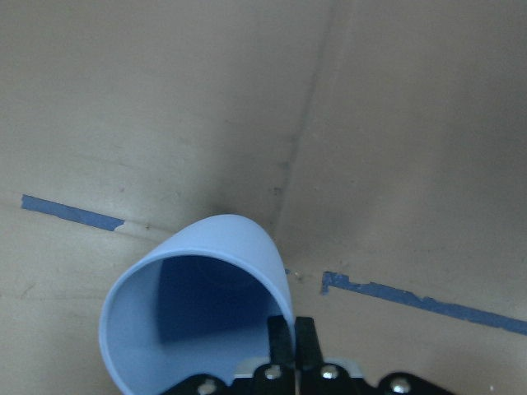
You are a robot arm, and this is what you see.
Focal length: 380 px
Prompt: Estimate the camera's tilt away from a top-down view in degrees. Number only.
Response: 6

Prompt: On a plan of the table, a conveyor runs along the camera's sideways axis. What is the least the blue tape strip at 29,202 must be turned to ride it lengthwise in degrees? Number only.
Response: 15

